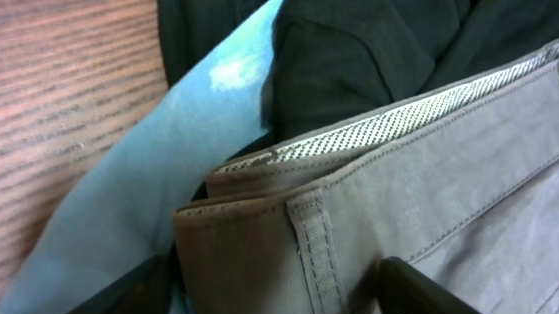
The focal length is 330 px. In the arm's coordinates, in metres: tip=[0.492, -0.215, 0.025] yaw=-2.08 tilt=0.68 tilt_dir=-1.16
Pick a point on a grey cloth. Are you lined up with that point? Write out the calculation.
Grey cloth: at (444, 182)
Going straight down, the gripper lands at: (273, 273)
Offset right in the picture ≈ 0.063 m
Offset up in the picture ≈ 0.027 m
Picture right, in the arm's axes = (cos(yaw), sin(yaw)) = (cos(-2.08), sin(-2.08)) = (-0.487, -0.873)
Picture up, in the arm's axes = (-sin(yaw), cos(yaw)) = (0.873, -0.487)
Move = offset right * picture right + offset up * picture up = 0.063 * (-0.487, -0.873) + 0.027 * (0.873, -0.487) = (-0.007, -0.068) m
New position = tip + move = (0.492, -0.215) + (-0.007, -0.068) = (0.485, -0.283) m
Distance to move = sqrt((-0.007)^2 + (-0.068)^2) = 0.068 m
Lined up (within 0.02 m)? 0.068 >= 0.02, so no
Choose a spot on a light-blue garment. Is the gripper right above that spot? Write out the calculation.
Light-blue garment: at (109, 229)
Going straight down, the gripper lands at: (273, 273)
Offset right in the picture ≈ -0.044 m
Offset up in the picture ≈ 0.013 m
Picture right, in the arm's axes = (cos(yaw), sin(yaw)) = (cos(-2.08), sin(-2.08)) = (-0.487, -0.873)
Picture up, in the arm's axes = (-sin(yaw), cos(yaw)) = (0.873, -0.487)
Move = offset right * picture right + offset up * picture up = -0.044 * (-0.487, -0.873) + 0.013 * (0.873, -0.487) = (0.033, 0.032) m
New position = tip + move = (0.492, -0.215) + (0.033, 0.032) = (0.525, -0.183) m
Distance to move = sqrt(0.033^2 + 0.032^2) = 0.046 m
Lined up (within 0.02 m)? 0.046 >= 0.02, so no
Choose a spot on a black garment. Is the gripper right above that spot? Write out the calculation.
Black garment: at (382, 36)
Going straight down, the gripper lands at: (273, 273)
Offset right in the picture ≈ 0.046 m
Offset up in the picture ≈ 0.083 m
Picture right, in the arm's axes = (cos(yaw), sin(yaw)) = (cos(-2.08), sin(-2.08)) = (-0.487, -0.873)
Picture up, in the arm's axes = (-sin(yaw), cos(yaw)) = (0.873, -0.487)
Move = offset right * picture right + offset up * picture up = 0.046 * (-0.487, -0.873) + 0.083 * (0.873, -0.487) = (0.050, -0.081) m
New position = tip + move = (0.492, -0.215) + (0.050, -0.081) = (0.542, -0.296) m
Distance to move = sqrt(0.050^2 + (-0.081)^2) = 0.095 m
Lined up (within 0.02 m)? 0.095 >= 0.02, so no
